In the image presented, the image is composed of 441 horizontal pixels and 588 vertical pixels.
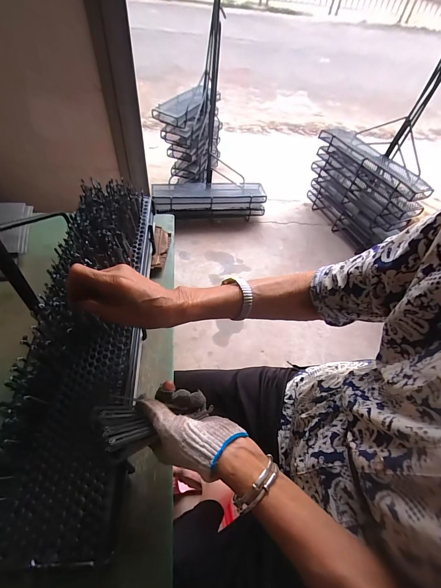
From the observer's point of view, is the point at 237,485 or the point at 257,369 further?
the point at 257,369

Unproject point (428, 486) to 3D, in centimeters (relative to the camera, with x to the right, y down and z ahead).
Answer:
(15.8, 14.8, 20.1)

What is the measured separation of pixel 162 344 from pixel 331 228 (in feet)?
5.261

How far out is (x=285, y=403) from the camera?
1.616ft

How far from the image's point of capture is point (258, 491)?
245 millimetres

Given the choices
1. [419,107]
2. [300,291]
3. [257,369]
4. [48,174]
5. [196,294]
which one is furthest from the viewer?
[48,174]

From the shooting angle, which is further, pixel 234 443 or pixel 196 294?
pixel 196 294

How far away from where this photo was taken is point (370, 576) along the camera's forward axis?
0.745 feet

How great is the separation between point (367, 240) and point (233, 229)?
76.7 cm

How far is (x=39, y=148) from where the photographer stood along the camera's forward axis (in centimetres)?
143.3

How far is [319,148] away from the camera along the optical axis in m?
1.701

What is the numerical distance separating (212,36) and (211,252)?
0.975 meters

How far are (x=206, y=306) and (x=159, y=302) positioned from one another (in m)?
0.065

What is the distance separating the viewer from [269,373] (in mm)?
562

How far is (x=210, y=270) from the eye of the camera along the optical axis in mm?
1470

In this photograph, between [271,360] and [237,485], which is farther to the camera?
[271,360]

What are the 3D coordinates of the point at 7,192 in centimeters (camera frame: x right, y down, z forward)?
(-116.9, -53.6, 159.1)

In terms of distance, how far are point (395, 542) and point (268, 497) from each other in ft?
0.372

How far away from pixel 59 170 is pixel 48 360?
5.008 feet

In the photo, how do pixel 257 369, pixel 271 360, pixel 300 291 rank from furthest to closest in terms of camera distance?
1. pixel 271 360
2. pixel 257 369
3. pixel 300 291

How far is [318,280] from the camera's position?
0.402 metres

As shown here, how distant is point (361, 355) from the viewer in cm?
119.3

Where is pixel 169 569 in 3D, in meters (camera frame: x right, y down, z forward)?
(-0.067, 0.361, 0.322)
